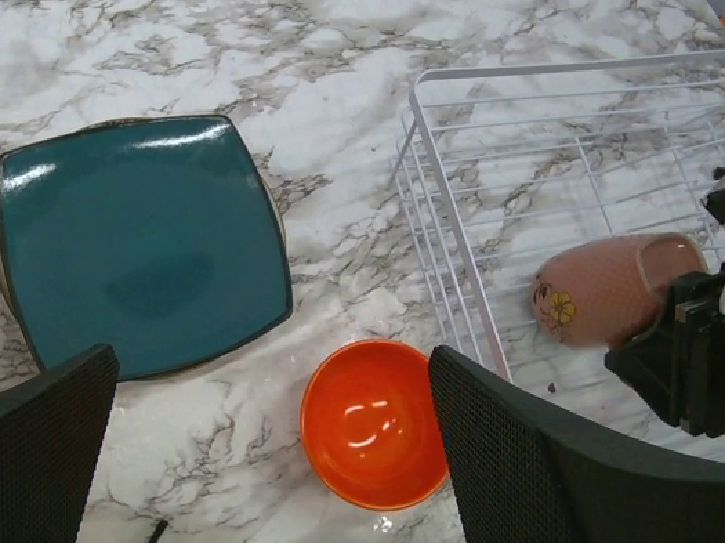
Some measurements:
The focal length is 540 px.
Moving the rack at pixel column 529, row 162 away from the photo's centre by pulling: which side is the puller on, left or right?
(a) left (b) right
(b) right

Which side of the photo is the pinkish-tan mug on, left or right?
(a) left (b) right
(b) right

